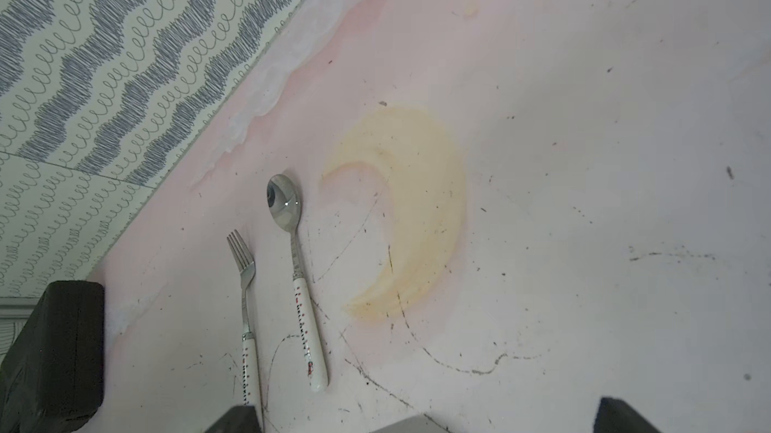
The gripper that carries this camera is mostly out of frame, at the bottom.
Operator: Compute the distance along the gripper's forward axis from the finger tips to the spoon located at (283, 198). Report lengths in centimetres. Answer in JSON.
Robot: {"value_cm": 23.2}
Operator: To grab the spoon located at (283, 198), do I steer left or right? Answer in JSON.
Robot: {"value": "left"}
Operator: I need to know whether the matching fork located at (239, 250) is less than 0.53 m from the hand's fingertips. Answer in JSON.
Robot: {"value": true}
